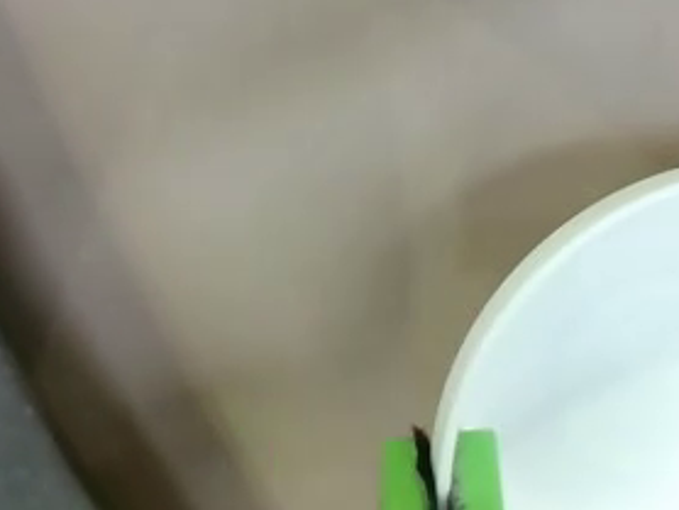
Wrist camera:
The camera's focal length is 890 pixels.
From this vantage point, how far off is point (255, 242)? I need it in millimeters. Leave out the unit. 182
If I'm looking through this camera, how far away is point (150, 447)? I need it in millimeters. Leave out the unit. 197
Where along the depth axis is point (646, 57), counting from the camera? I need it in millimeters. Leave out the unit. 173
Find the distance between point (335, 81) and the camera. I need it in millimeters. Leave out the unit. 172
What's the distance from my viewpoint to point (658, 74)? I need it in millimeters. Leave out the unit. 174
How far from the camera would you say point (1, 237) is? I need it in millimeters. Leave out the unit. 179
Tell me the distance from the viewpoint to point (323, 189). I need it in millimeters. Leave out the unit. 179
